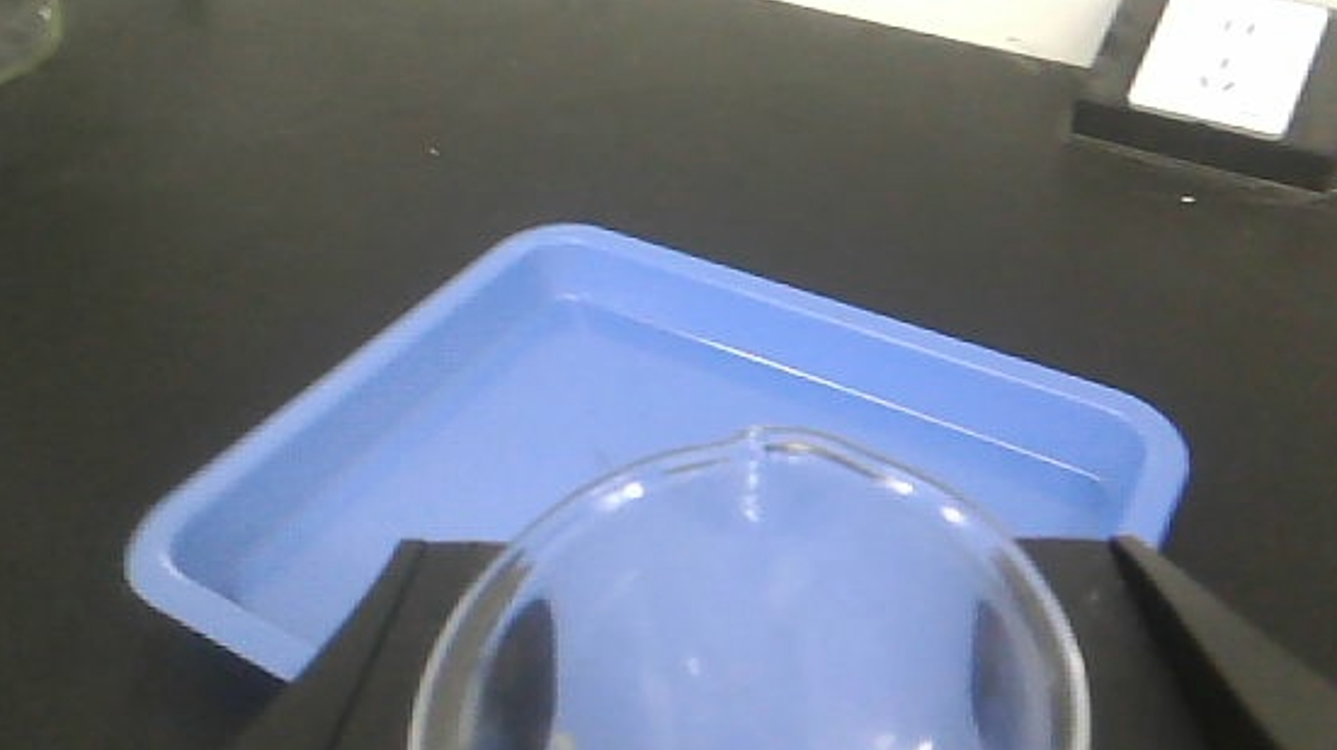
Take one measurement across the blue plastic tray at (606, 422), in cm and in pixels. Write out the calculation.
Real size ≈ 33.0 cm
Opposite edges: (177, 489), (1016, 359)
Size in pixels = √((1016 − 177)² + (489 − 359)²) = 849 px
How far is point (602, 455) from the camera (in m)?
0.500
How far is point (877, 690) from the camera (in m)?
0.116
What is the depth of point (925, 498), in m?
0.112
